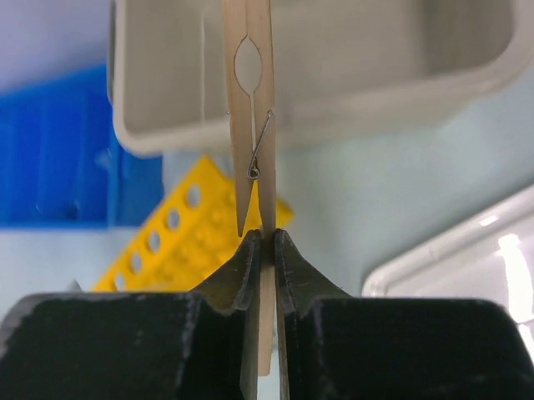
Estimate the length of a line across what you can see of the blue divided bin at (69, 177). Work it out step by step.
Actual size ≈ 18.8 cm
Opposite edges: (81, 72), (81, 227)
Size in the image = 227 - 72 = 155 px
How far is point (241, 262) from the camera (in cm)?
10.3
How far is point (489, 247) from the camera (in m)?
0.269
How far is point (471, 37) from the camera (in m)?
0.242
